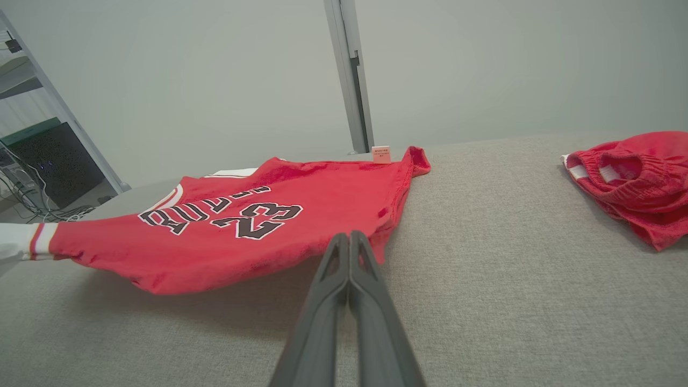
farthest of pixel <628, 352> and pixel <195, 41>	Pixel <195, 41>
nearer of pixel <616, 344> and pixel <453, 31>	Pixel <616, 344>
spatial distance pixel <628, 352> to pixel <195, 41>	100.3 centimeters
